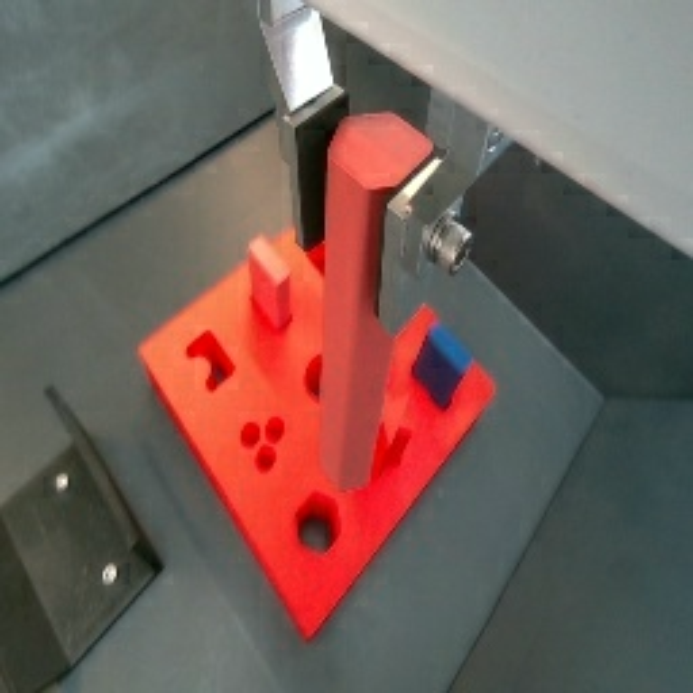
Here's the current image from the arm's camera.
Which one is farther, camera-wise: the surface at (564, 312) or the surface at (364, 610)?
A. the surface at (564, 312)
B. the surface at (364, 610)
A
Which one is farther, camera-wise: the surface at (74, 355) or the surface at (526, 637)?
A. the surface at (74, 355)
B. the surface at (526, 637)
A
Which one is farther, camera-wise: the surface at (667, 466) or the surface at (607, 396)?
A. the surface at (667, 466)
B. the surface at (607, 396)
B
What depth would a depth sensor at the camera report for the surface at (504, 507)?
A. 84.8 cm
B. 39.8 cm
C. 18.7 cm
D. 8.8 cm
B
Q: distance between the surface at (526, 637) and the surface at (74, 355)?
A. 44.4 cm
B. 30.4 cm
A
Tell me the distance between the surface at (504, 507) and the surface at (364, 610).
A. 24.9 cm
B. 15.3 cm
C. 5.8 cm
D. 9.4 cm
B
